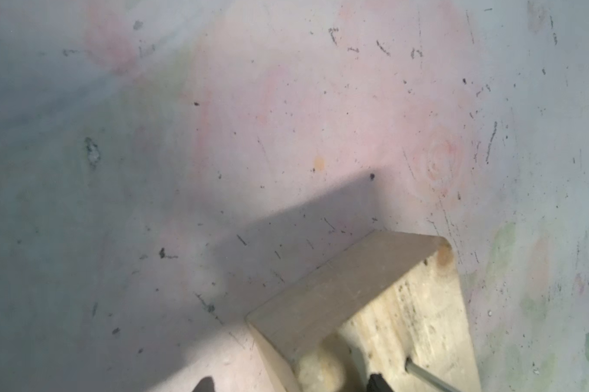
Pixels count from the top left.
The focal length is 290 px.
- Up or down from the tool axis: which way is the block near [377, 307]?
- Up
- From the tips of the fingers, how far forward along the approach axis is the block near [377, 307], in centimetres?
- 0.9 centimetres
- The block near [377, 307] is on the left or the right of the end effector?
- Right
